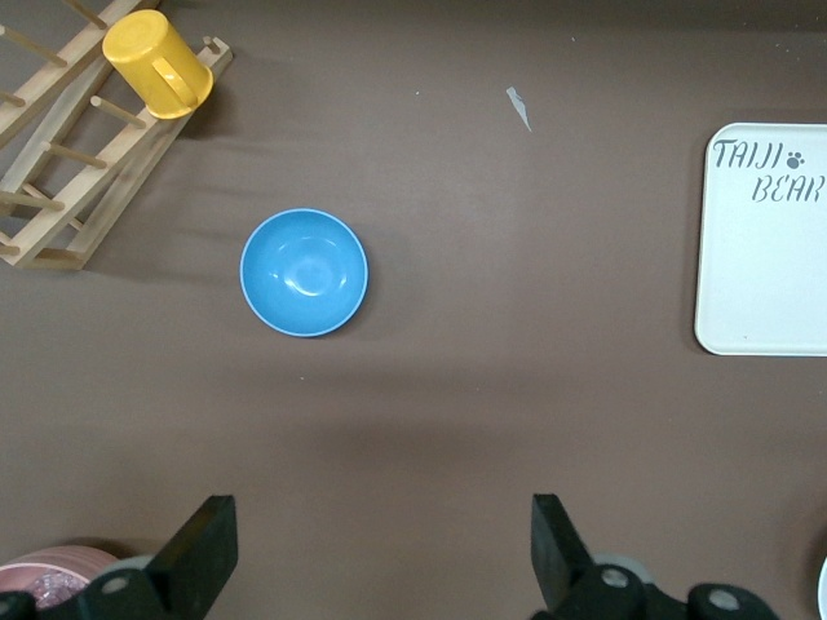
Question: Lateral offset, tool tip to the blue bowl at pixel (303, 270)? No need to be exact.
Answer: Centering the tool tip on the blue bowl calls for a sideways translation of 120mm to the left.

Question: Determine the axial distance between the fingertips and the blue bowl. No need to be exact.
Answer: Measured along the approach axis, the fingertips are short of the blue bowl by 408mm.

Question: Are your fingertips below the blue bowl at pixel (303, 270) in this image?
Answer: Yes.

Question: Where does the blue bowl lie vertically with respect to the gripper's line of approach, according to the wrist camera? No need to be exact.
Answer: In the wrist view, the vertical jog that puts the tool tip in line with the blue bowl is 78mm up.

